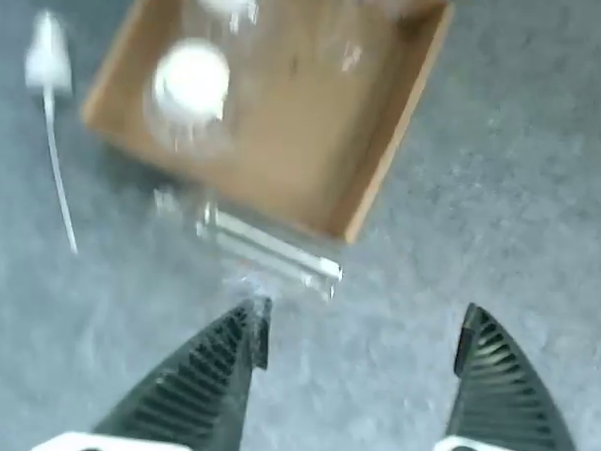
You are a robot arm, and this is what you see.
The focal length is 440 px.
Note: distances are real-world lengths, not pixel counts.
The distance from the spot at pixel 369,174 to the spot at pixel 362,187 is 8 mm.
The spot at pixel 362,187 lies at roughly 250 mm from the camera.
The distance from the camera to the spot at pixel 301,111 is 278 mm.
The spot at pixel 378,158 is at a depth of 249 mm.
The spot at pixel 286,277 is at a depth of 274 mm.
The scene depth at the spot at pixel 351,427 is 278 mm.
